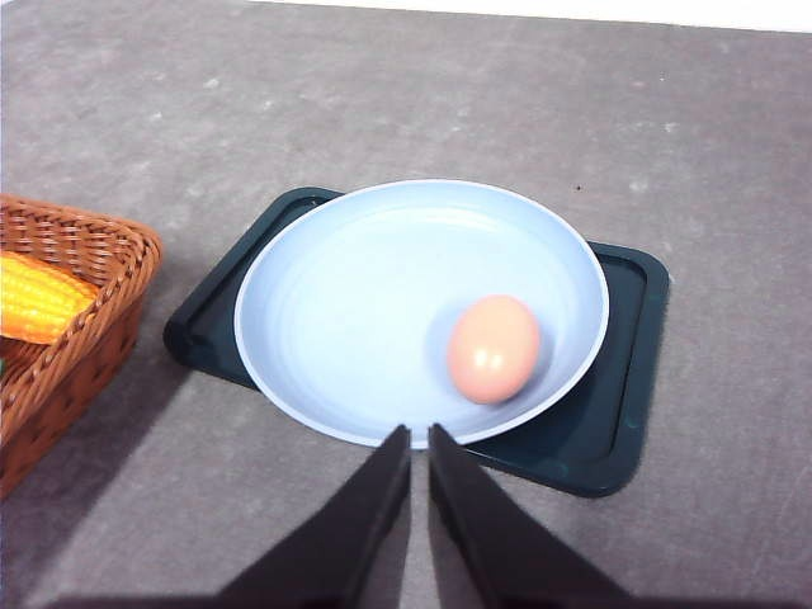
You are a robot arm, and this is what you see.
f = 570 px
- 0.9 inches wide hole, the light brown egg pass or not
(A) No
(B) Yes
- A
- Which of these two is further from the camera: the light blue plate, the light brown egg?
(A) the light blue plate
(B) the light brown egg
- A
- How far does the camera sit from the woven basket?
(A) 38 inches
(B) 10 inches
(C) 15 inches
(D) 24 inches
- B
